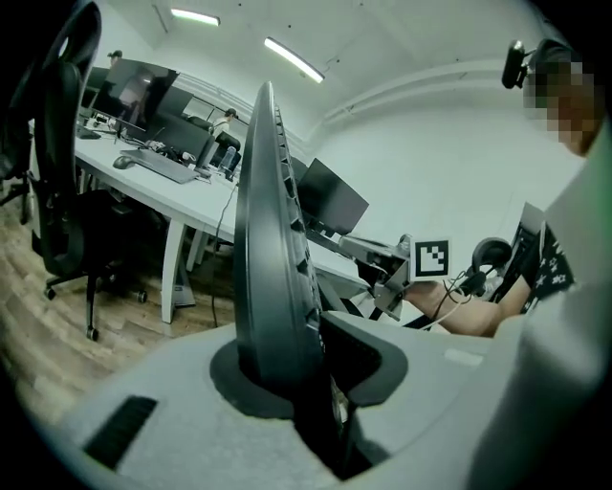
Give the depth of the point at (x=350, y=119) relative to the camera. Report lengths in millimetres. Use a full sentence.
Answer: The image puts the point at (x=350, y=119) at a depth of 2585 mm.
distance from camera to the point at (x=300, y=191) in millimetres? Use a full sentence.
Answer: The distance from the camera to the point at (x=300, y=191) is 945 mm.
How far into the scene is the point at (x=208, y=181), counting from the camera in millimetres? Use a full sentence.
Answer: From the lens, the point at (x=208, y=181) is about 716 mm away.
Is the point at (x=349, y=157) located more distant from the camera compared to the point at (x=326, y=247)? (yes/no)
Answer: Yes
